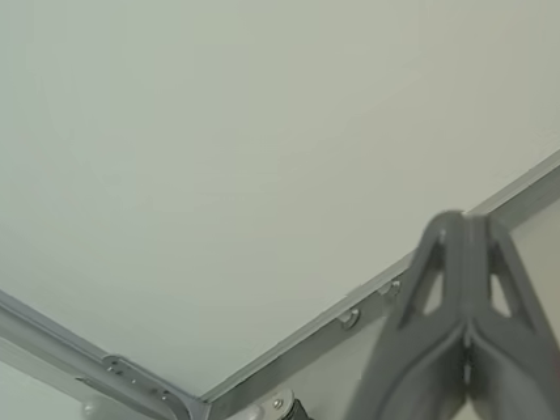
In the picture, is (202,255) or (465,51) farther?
(202,255)

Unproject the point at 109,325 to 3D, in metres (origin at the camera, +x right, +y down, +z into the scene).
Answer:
(-0.233, 0.164, 1.010)

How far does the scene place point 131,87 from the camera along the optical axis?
781mm

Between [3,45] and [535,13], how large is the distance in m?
0.582

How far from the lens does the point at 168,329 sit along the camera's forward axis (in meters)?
1.004

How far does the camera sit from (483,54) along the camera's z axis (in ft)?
2.280

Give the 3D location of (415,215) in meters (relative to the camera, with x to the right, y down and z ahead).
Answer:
(0.179, 0.008, 0.837)

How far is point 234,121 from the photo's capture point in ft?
2.588

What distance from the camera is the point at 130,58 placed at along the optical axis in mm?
761

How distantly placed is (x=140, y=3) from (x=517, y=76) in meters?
0.421

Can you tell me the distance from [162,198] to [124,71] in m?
0.172

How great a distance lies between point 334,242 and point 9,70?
1.399 feet

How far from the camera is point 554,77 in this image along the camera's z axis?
0.697 m

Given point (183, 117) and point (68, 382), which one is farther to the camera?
point (68, 382)

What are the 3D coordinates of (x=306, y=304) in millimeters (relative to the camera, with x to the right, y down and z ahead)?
(43, 136, 951)

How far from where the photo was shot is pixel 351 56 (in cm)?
72.2

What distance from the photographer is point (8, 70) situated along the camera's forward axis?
790 millimetres

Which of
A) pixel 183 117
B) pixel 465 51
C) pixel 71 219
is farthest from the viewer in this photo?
pixel 71 219

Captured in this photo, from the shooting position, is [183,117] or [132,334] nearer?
[183,117]

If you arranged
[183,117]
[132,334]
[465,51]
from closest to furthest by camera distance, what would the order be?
[465,51]
[183,117]
[132,334]

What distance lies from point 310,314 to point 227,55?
405 millimetres

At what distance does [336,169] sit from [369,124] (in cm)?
7.5

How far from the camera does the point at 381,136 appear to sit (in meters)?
0.775
